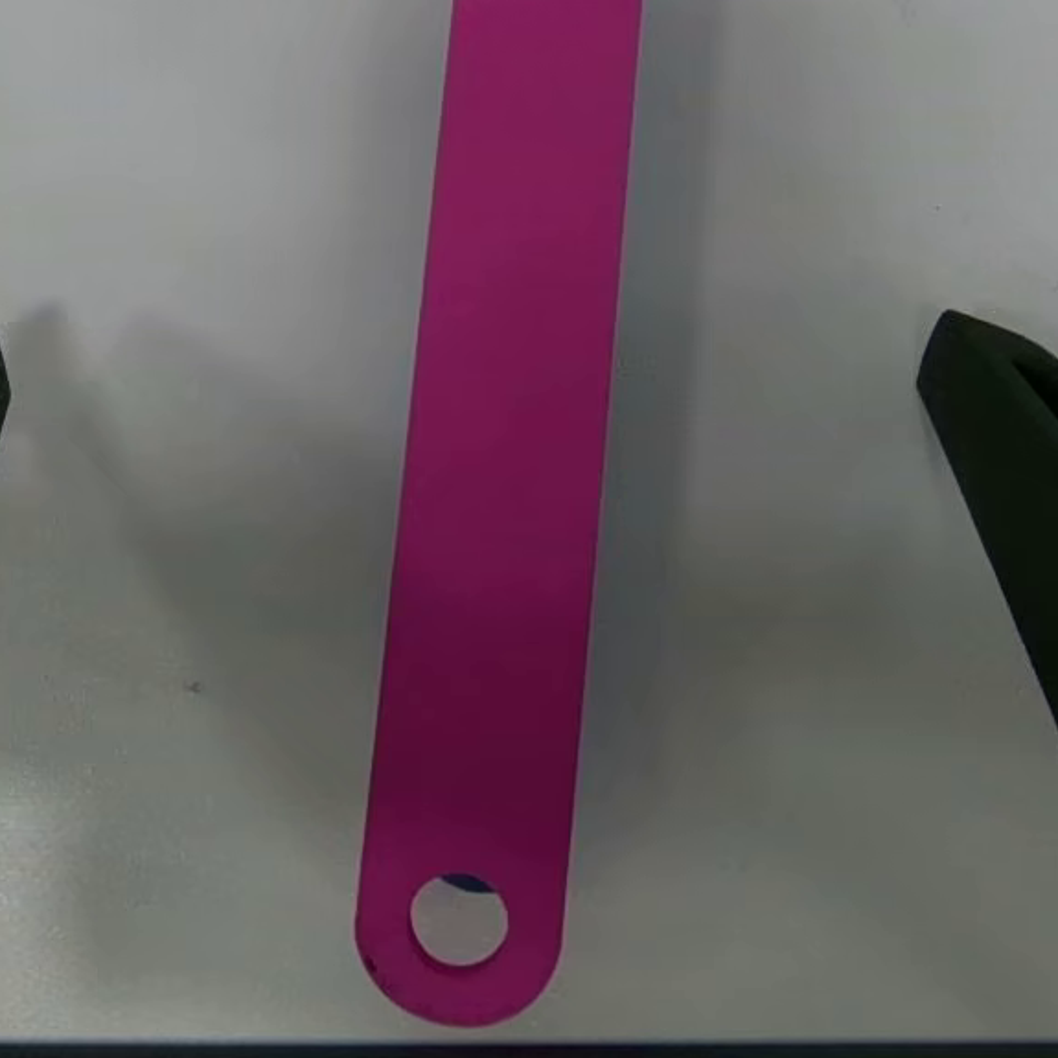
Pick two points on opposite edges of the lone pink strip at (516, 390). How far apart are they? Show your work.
Real size ≈ 2.0 cm
Edge pixels: (412, 381), (612, 399)
Size in pixels = √((612 − 412)² + (399 − 381)²) = 201 px
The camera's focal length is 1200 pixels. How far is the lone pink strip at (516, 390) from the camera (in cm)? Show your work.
Distance from the camera = focal length × real size / size in pixels = 1200 × 2.0 / 201 = 11.9 cm
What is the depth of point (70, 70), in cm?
14.9
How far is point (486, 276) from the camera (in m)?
0.12
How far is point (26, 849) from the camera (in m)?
0.13
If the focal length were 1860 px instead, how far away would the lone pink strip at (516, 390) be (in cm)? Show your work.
Distance from the camera = focal length × real size / size in pixels = 1860 × 2.0 / 201 = 18.5 cm
